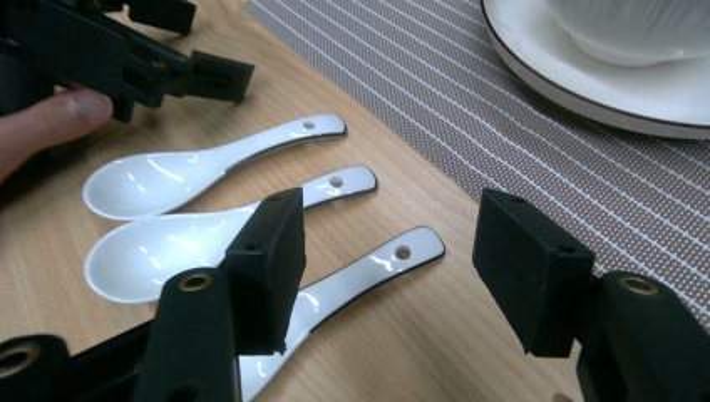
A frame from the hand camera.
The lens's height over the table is 16.0cm.
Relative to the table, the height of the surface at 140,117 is 0.0cm.
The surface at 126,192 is 1.8cm above the table.
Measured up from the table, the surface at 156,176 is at 1.6cm.
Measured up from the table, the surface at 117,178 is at 2.1cm.
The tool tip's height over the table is 5.8cm.
